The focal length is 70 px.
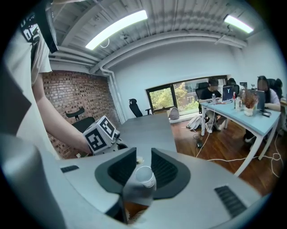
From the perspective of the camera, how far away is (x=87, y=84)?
5.186 ft

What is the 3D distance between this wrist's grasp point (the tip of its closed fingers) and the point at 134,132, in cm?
72.7

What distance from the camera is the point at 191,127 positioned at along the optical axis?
1.620 metres

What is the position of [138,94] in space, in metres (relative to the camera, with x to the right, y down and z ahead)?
(-0.156, -0.703, 2.363)

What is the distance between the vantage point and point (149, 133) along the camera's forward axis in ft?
2.237

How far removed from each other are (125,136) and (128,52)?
6.958 ft

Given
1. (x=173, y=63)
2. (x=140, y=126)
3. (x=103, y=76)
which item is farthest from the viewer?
(x=103, y=76)

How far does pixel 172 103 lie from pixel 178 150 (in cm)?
171.5

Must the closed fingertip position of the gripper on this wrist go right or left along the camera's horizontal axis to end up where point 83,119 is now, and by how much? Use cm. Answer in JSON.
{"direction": "left", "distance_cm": 106.7}

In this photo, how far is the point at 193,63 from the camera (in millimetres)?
1671

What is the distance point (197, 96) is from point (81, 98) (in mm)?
3181

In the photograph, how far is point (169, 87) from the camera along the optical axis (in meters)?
2.230

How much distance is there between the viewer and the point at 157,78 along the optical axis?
2.081m

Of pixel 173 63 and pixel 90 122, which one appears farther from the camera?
pixel 173 63

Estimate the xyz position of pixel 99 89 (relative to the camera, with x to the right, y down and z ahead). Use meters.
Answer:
(-1.501, -0.820, 2.042)

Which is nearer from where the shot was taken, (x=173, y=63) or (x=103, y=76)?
(x=173, y=63)

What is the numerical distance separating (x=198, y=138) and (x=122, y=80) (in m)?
2.923

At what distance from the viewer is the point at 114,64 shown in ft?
5.631

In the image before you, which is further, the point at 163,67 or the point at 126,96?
the point at 126,96

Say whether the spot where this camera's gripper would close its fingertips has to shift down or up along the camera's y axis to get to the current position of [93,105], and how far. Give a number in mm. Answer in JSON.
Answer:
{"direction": "up", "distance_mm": 318}

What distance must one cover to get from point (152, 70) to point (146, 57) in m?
0.564

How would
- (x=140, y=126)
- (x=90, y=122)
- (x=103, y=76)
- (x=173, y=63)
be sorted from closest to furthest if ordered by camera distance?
1. (x=140, y=126)
2. (x=90, y=122)
3. (x=173, y=63)
4. (x=103, y=76)

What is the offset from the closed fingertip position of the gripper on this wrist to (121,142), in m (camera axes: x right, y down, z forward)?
(-0.076, 0.055, 0.129)

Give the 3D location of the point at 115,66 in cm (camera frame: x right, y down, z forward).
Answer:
(-104.9, -183.0, 219.6)

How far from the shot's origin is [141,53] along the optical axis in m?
1.894

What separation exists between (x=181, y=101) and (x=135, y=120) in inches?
76.49

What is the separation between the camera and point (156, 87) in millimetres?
2295
